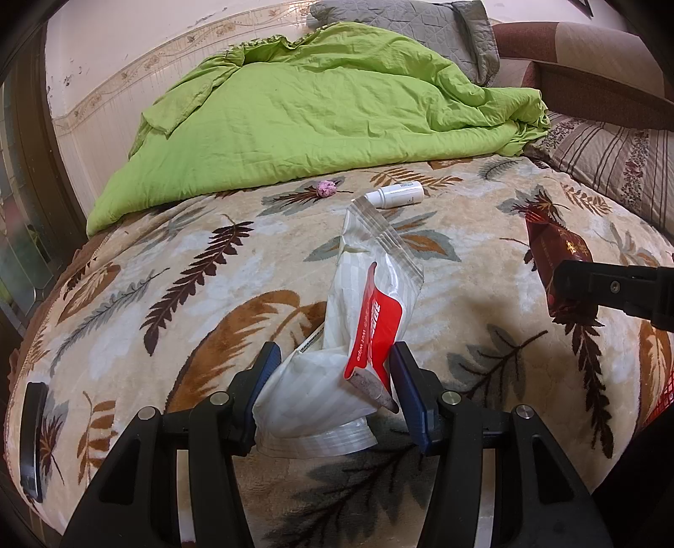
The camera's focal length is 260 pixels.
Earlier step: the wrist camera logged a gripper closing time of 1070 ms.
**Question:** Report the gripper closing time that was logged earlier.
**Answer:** The logged gripper closing time was 1070 ms.

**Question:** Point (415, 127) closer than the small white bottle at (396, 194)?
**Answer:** no

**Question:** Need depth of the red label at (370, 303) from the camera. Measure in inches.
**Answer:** 4.1

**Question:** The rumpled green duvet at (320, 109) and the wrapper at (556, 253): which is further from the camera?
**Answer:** rumpled green duvet

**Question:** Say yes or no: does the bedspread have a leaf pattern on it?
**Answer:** Yes, it has leaves.

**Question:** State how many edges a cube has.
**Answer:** A cube has 12 edges.

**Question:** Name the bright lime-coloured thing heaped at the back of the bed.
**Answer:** It is a rumpled duvet or comforter.

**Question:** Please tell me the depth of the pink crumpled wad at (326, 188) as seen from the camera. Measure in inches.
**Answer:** 14.8

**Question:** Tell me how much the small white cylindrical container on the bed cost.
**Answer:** I can't tell what it cost from a photo.

